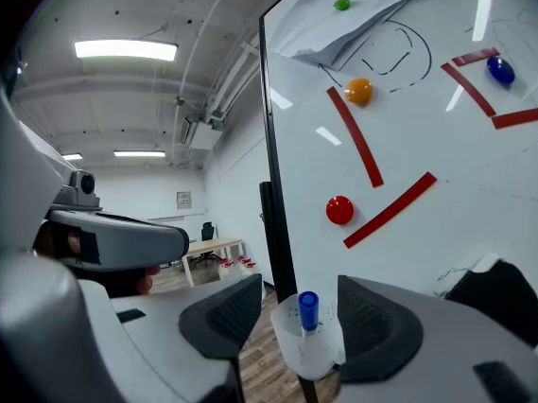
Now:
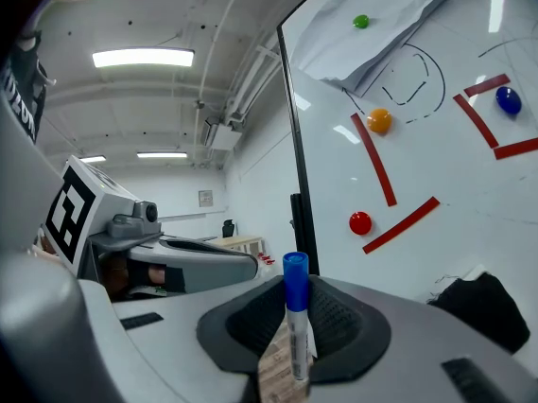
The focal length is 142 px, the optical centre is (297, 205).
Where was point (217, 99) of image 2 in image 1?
[199, 97]
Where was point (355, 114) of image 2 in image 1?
[332, 88]
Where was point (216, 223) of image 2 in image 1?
[195, 226]
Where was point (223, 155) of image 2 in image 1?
[203, 155]
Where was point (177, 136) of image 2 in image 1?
[155, 134]
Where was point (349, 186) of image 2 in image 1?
[325, 168]
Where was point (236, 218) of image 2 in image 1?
[216, 220]
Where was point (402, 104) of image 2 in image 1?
[384, 74]
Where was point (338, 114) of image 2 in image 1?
[312, 90]
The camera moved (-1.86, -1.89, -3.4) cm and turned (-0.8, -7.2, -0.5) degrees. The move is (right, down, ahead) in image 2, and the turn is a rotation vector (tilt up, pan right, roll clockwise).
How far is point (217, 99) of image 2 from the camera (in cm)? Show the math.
In image 1: (199, 97)
Lens distortion: too large to triangulate
Estimated depth ≈ 218.1 cm
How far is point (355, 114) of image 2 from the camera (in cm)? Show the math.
In image 1: (332, 88)
Lens distortion: too large to triangulate
Estimated depth ≈ 16.6 cm
